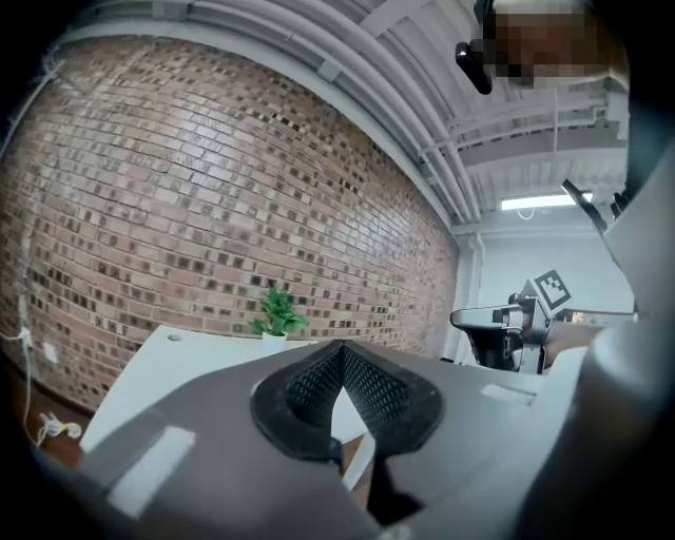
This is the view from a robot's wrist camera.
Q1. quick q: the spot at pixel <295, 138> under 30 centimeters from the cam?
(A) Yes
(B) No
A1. (B) No

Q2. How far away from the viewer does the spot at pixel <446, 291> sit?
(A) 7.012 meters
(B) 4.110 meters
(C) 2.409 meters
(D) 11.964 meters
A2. (C) 2.409 meters

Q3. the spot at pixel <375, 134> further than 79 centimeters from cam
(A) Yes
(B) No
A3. (A) Yes

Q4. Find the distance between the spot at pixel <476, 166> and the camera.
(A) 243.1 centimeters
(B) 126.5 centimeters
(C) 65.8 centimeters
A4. (B) 126.5 centimeters

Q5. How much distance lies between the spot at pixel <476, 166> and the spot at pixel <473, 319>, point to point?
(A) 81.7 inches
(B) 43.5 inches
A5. (A) 81.7 inches

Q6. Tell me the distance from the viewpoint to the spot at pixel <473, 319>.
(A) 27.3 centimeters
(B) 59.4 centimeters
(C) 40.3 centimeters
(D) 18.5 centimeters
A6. (D) 18.5 centimeters

